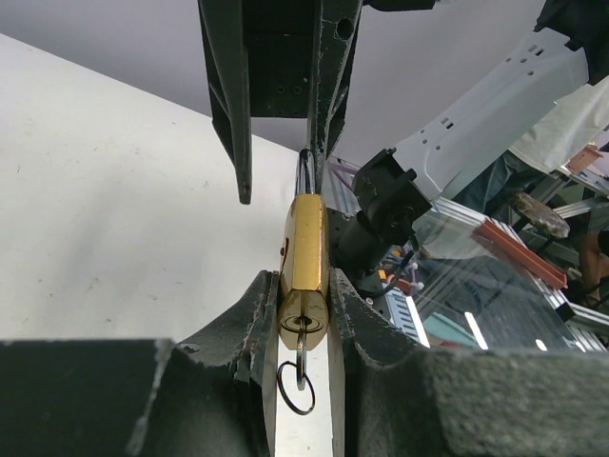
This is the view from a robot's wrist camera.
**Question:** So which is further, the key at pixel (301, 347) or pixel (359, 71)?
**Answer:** Pixel (359, 71).

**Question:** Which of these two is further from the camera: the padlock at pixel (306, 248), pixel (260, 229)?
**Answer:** Pixel (260, 229).

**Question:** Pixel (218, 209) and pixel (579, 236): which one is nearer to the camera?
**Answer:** Pixel (218, 209).

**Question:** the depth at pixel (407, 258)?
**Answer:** ~47.5 cm.

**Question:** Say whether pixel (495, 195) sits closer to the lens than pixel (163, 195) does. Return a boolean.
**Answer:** False

